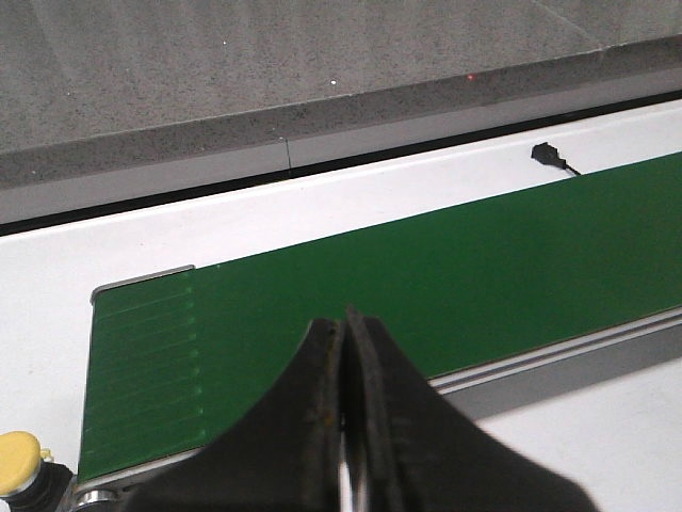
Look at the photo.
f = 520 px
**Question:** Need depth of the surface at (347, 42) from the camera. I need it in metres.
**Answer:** about 0.653m

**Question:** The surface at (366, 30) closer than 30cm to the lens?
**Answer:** no

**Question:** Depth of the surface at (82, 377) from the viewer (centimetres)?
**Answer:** about 43.2cm

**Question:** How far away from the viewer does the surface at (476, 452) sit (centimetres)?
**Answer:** about 6.7cm

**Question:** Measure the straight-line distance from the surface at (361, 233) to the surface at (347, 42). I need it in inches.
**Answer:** about 12.7in

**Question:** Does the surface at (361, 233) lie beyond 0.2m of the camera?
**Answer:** yes

